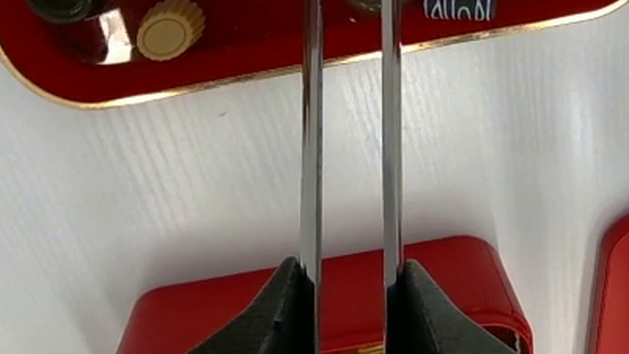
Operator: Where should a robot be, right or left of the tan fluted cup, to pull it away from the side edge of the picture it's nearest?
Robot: right
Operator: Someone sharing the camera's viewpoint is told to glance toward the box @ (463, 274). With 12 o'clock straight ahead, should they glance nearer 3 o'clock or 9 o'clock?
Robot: 3 o'clock
